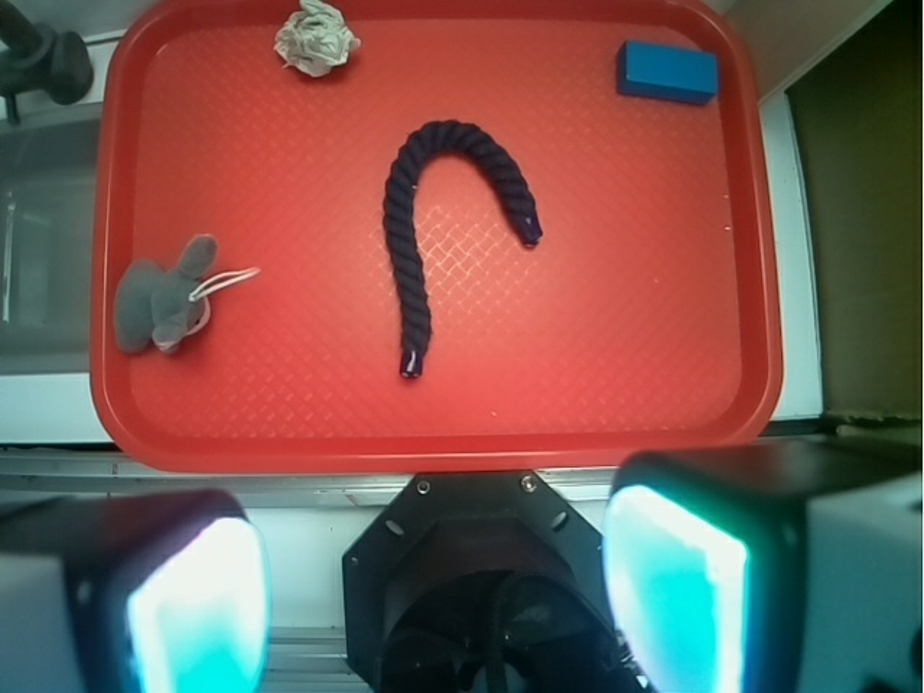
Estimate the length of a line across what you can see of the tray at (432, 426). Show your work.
Real span ≈ 41.0 cm
Opposite edges: (96, 236), (771, 236)
Span in pixels = 771 − 96 = 675 px
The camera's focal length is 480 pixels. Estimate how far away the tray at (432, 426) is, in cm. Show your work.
Depth = focal length × real span / span in pixels = 480 × 41.0 / 675 = 29.2 cm
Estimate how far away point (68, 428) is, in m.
0.286
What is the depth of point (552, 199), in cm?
29.1
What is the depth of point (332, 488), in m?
0.282
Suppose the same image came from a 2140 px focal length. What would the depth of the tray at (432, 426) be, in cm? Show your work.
Depth = focal length × real span / span in pixels = 2140 × 41.0 / 675 = 130.0 cm
